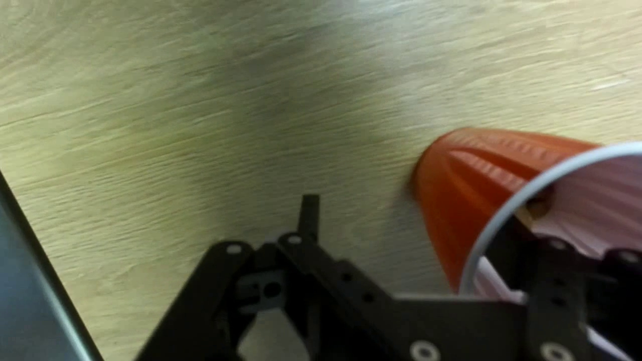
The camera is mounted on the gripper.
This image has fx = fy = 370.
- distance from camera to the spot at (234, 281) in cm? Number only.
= 10.0
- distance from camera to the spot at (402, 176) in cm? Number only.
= 23.3
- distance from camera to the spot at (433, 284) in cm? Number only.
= 26.0
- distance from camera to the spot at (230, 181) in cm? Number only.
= 22.7
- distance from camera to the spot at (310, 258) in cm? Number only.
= 10.9
